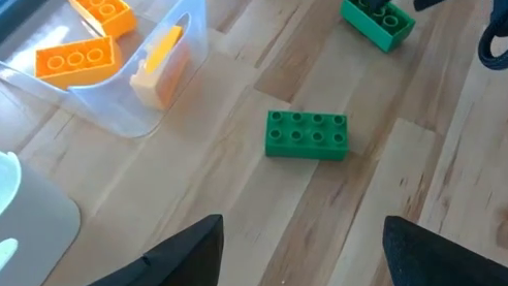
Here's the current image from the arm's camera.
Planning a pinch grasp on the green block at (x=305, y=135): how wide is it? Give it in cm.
About 3.5 cm, judging by the image.
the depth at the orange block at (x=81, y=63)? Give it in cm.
Maybe 27.8 cm.
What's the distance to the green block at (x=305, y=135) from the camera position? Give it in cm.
26.2 cm.
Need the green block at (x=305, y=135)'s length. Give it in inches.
About 2.5 in.
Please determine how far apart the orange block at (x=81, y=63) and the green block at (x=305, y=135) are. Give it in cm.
Roughly 19.8 cm in a straight line.
